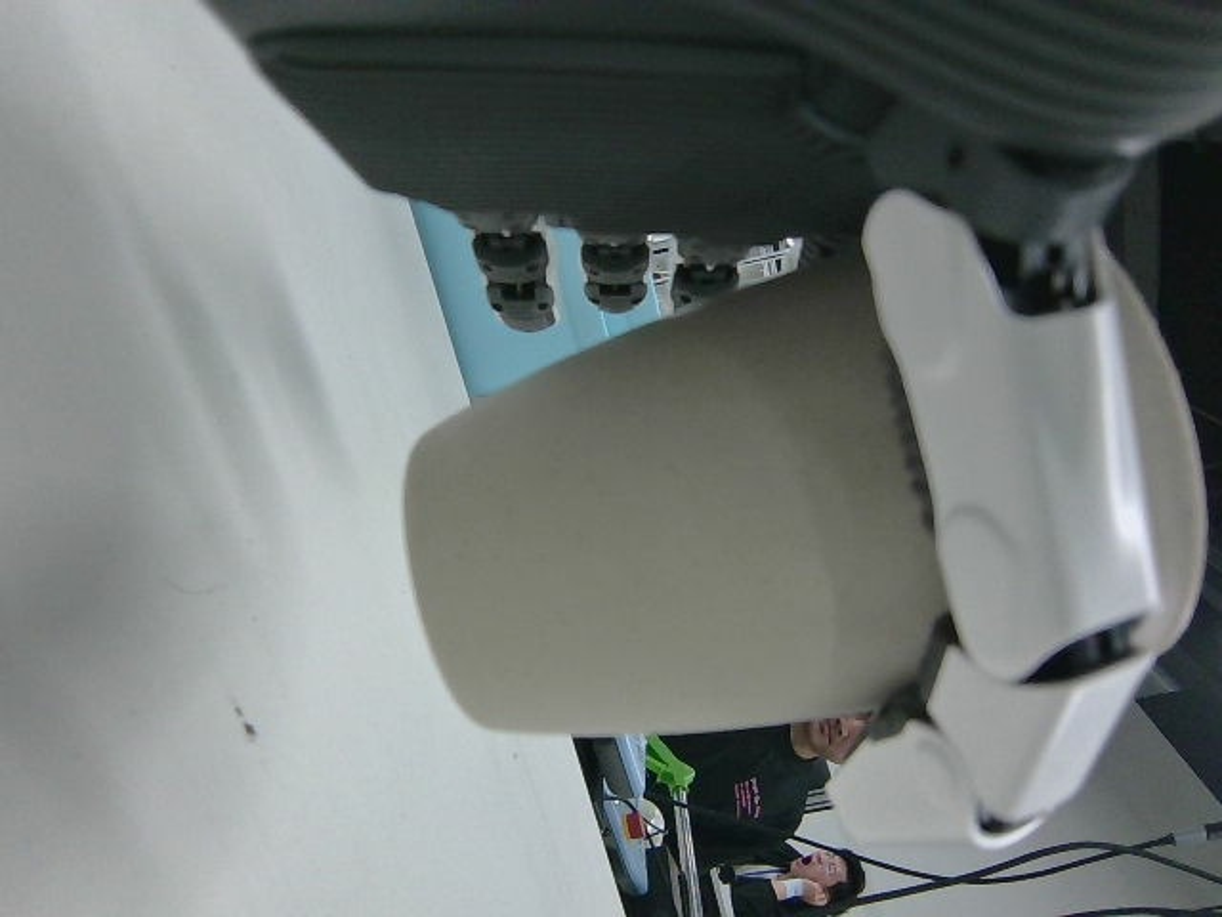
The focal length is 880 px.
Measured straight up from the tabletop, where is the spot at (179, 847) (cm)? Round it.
0 centimeters.
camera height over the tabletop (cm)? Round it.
12 centimeters.
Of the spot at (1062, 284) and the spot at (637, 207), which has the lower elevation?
The spot at (637, 207).
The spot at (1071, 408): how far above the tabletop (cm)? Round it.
15 centimeters.
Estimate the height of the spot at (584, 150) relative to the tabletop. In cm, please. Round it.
12 centimeters.
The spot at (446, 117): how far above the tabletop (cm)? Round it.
11 centimeters.
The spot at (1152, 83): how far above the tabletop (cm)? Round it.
16 centimeters.
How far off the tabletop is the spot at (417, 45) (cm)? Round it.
11 centimeters.
